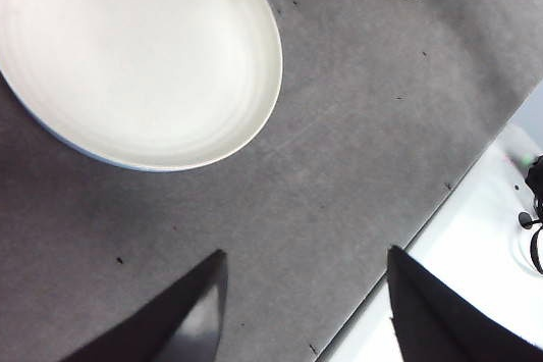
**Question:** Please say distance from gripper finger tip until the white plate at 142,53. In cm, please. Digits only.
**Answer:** 28.1

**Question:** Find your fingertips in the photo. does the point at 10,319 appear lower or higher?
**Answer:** lower

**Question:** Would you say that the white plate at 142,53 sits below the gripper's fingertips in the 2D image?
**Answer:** no

